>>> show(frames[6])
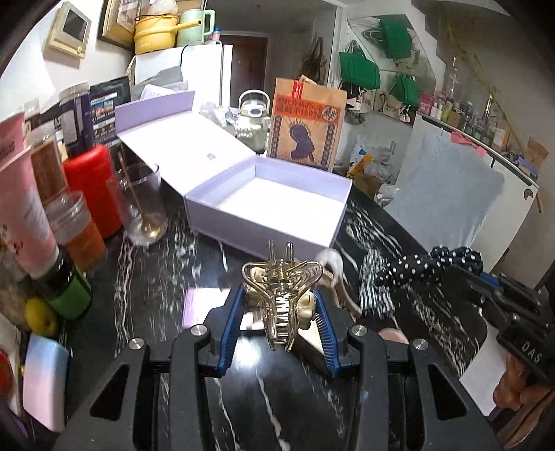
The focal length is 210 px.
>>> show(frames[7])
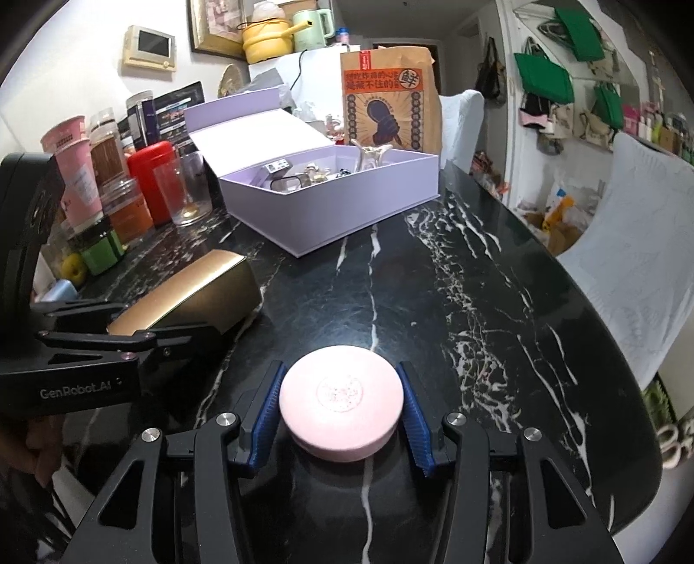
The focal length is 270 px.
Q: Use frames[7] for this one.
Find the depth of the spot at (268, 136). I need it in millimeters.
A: 415mm
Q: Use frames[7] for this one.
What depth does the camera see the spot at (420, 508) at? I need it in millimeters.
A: 77mm
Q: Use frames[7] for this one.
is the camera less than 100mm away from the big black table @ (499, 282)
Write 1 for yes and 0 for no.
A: 0
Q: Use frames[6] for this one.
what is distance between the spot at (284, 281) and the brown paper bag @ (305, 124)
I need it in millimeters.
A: 393mm
